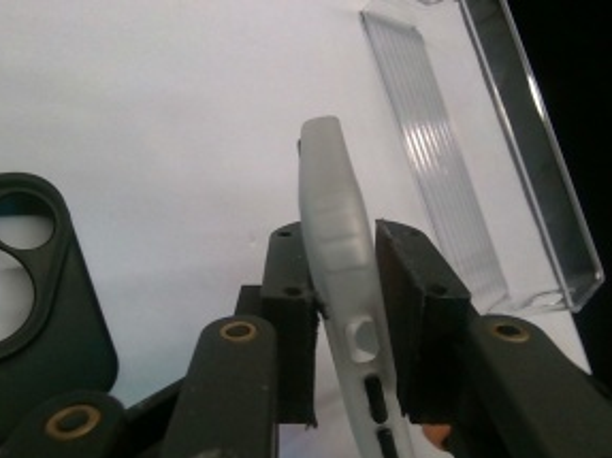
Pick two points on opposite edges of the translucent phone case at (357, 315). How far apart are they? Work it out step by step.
True span ≈ 1.2 cm
Endpoints: (324, 322), (385, 311)
Apparent span = sqrt((385 - 324)^2 + (322 - 311)^2) = 62 px
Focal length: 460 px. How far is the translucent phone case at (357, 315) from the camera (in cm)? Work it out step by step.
Depth = focal length * true span / apparent span = 460 * 1.2 / 62 = 8.9 cm
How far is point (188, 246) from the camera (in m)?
0.193
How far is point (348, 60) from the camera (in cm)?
31.8
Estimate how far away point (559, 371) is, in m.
0.064
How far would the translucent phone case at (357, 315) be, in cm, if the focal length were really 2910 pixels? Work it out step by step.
Depth = focal length * true span / apparent span = 2910 * 1.2 / 62 = 56.3 cm
